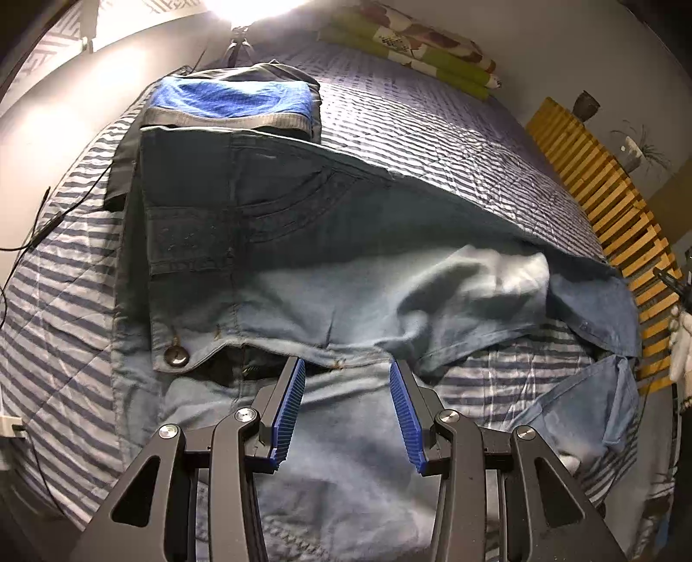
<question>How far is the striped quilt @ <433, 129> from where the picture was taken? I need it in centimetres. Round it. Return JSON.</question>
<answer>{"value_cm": 51}</answer>
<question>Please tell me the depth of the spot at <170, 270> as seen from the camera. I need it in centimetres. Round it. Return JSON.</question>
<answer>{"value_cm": 22}</answer>
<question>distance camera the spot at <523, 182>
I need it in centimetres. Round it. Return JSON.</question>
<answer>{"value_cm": 53}</answer>
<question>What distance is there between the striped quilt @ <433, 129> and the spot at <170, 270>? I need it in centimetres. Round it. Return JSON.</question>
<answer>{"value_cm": 60}</answer>
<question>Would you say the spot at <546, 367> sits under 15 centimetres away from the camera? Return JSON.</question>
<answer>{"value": false}</answer>
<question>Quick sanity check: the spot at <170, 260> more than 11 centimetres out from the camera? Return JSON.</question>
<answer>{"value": true}</answer>
